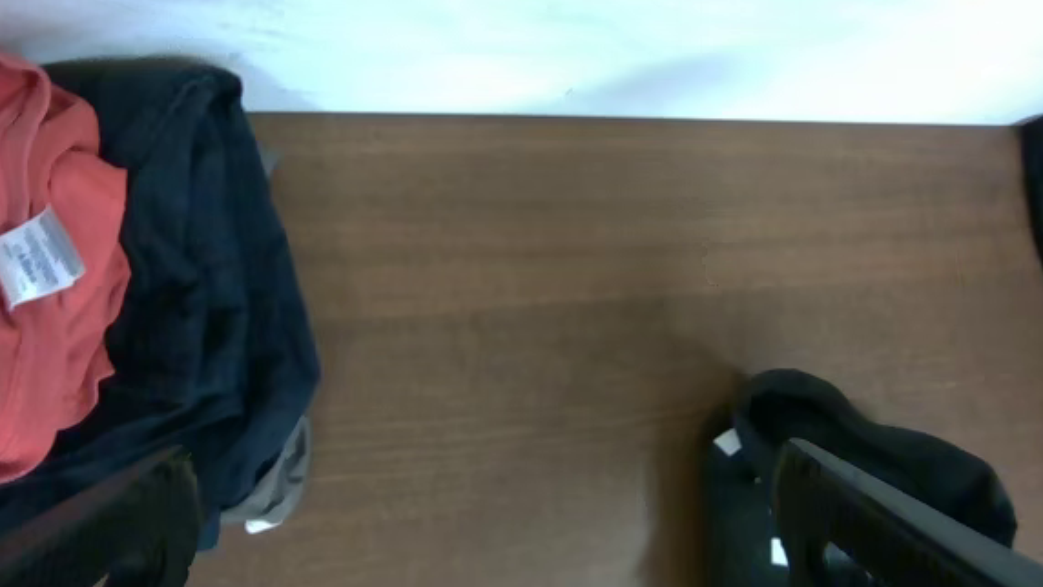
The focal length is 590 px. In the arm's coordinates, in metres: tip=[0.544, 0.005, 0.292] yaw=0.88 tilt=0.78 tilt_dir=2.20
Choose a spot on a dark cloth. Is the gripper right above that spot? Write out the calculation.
Dark cloth: at (206, 391)
Spot straight below the gripper: (377, 451)
Error right in the picture ≈ -0.090 m
Error up in the picture ≈ 0.029 m
Picture right, in the arm's axes = (cos(yaw), sin(yaw)) = (cos(0.88), sin(0.88)) = (0.637, 0.771)
Picture up, in the arm's axes = (-sin(yaw), cos(yaw)) = (-0.771, 0.637)
Move = error right * picture right + error up * picture up = -0.090 * (0.637, 0.771) + 0.029 * (-0.771, 0.637) = (-0.080, -0.051) m
Target = tip + move = (0.544, 0.005) + (-0.080, -0.051) = (0.464, -0.046) m
Distance to move = sqrt((-0.080)^2 + (-0.051)^2) = 0.095 m
Lined up (within 0.02 m)? 0.095 >= 0.02, so no
